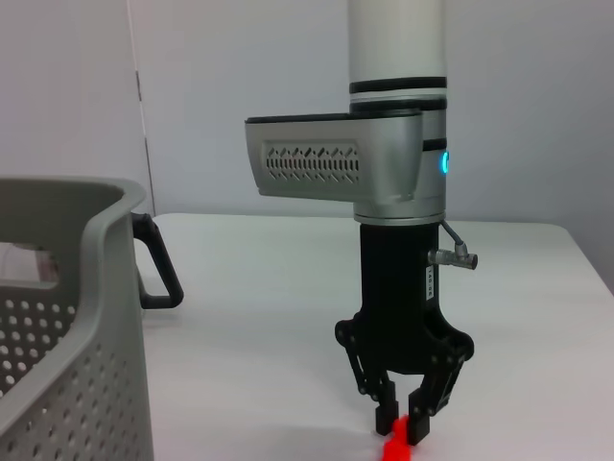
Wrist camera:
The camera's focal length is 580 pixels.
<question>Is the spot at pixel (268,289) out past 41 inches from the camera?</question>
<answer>No.</answer>
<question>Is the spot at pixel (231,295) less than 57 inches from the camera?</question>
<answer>Yes.</answer>
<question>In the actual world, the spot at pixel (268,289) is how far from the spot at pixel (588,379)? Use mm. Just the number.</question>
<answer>310</answer>
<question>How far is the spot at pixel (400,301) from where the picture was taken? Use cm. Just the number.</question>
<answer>33</answer>
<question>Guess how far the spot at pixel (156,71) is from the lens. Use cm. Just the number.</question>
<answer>85</answer>
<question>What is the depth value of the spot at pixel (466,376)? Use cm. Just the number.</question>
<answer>46</answer>
